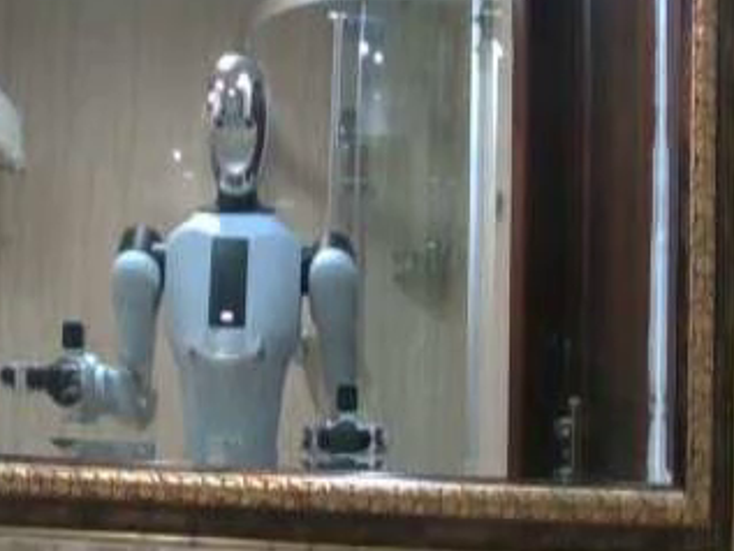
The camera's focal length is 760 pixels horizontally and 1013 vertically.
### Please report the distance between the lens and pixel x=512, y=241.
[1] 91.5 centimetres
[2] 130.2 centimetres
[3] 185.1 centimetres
[3]

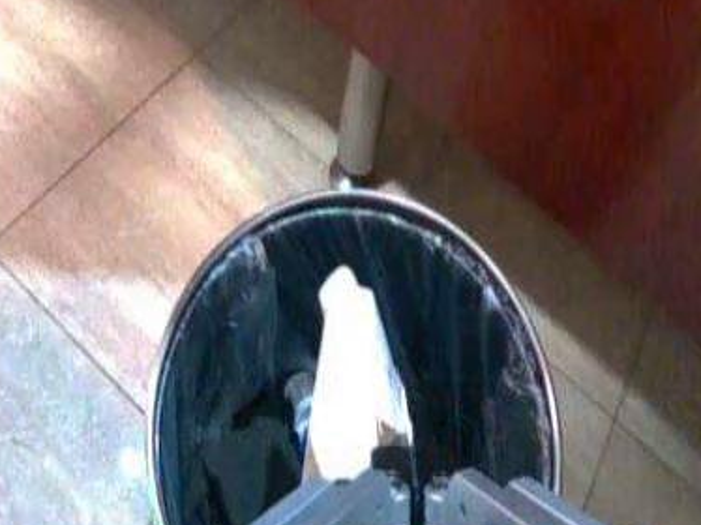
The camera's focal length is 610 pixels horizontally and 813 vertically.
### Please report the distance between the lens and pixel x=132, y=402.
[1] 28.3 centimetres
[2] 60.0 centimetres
[2]

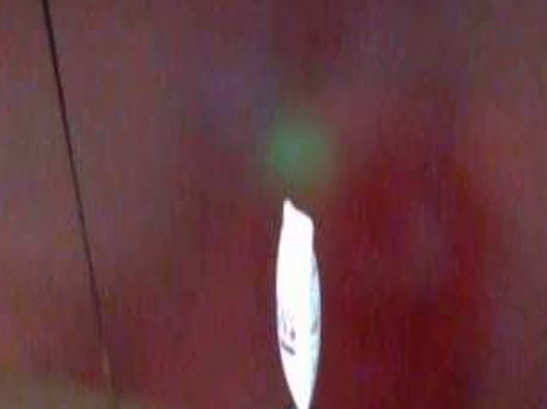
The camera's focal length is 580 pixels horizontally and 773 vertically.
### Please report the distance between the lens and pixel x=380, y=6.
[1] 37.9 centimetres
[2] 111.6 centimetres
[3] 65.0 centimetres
[1]

